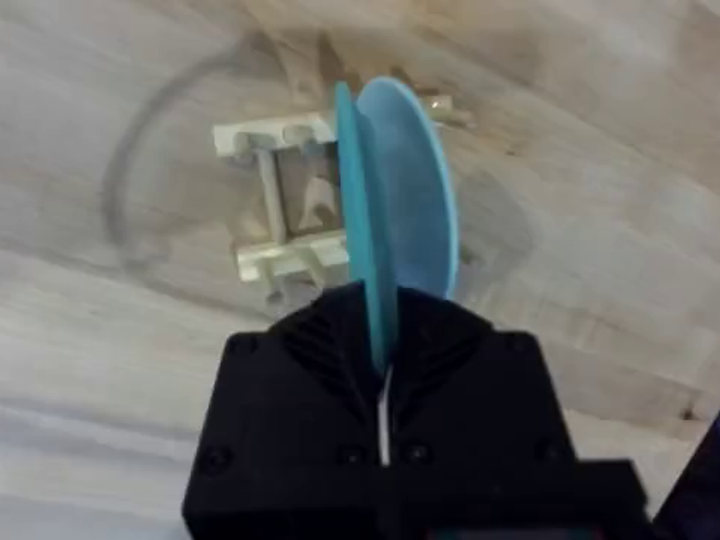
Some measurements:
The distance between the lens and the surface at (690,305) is 39.8 centimeters.
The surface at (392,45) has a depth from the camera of 29.1 centimeters.
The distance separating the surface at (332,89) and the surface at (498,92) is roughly 9.7 centimeters.
